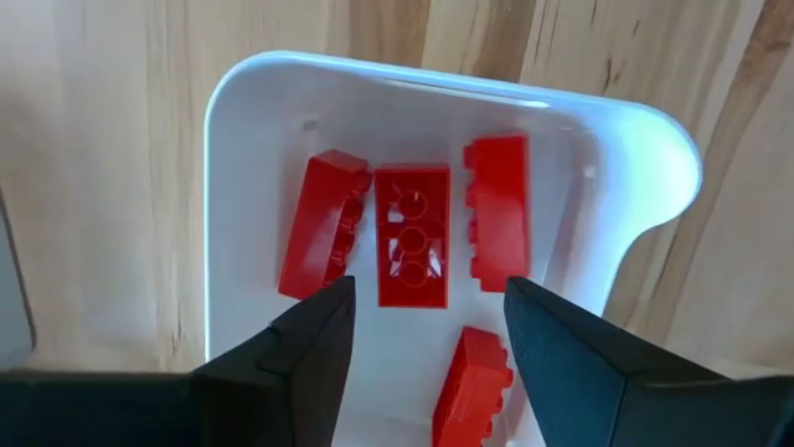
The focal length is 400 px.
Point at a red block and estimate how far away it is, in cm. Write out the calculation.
Location: (338, 178)
Opposite edges: (294, 218), (354, 233)
Size in pixels = √((354 - 294)² + (233 - 218)²) = 62 px
Real size ≈ 2.7 cm
Distance from the camera = focal length × real size / size in pixels = 400 × 2.7 / 62 = 17.4 cm
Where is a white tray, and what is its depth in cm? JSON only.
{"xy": [338, 104], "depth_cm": 18.7}
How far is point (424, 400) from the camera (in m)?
0.229
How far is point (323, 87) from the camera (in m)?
0.187
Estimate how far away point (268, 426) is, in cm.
4.8
